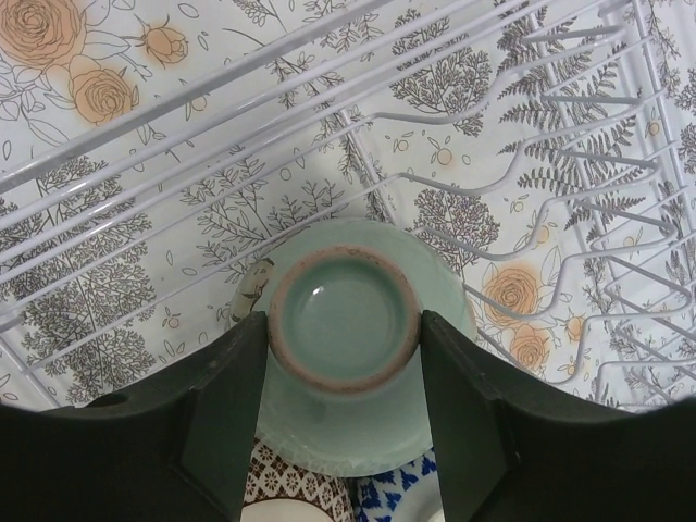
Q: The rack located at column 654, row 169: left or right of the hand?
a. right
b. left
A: a
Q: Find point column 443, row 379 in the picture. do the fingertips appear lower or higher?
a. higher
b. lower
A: a
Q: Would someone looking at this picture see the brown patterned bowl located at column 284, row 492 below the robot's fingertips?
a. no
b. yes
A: b
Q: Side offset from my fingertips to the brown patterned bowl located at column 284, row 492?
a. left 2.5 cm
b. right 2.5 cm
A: a
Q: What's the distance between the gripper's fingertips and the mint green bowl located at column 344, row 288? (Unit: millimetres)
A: 12 mm
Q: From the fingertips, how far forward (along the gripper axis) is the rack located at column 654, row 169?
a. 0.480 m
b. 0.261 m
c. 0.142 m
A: c
